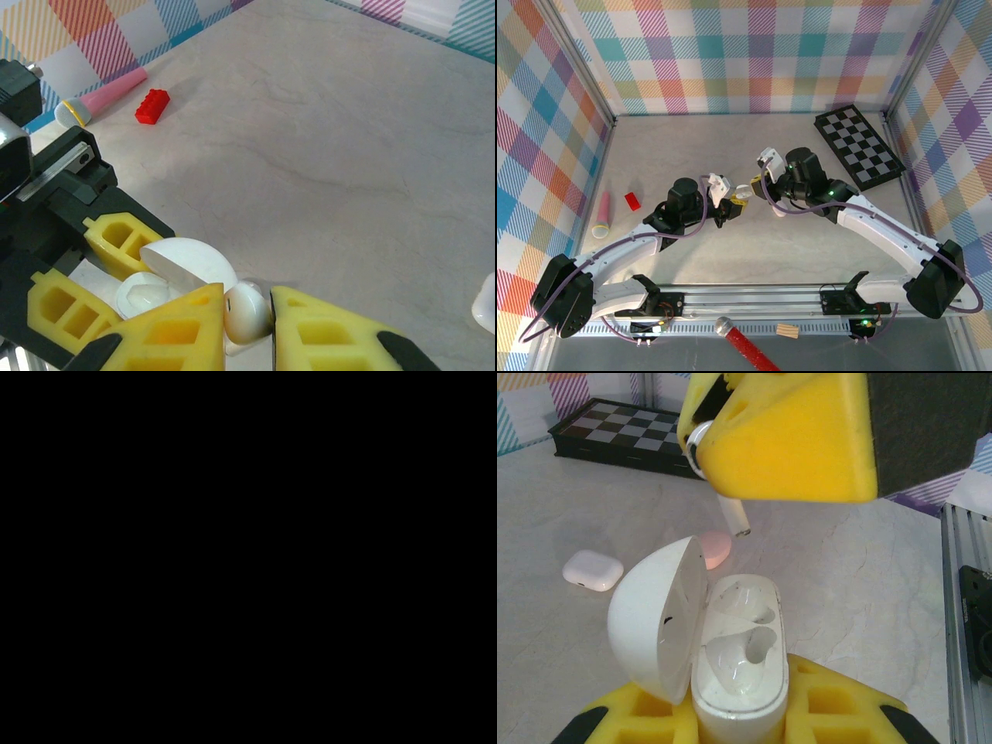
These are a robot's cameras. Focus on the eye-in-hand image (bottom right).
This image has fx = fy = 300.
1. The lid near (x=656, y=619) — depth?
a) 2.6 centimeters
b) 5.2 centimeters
b
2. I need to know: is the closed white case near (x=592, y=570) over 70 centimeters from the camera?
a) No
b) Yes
a
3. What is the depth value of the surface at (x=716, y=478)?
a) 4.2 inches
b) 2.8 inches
b
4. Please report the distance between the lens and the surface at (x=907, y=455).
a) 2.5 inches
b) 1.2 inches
a
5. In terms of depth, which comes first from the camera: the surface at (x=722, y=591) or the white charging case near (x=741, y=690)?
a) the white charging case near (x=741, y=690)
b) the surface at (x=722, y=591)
a
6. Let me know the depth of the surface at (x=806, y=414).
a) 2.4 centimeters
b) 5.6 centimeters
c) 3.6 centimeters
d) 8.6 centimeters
b
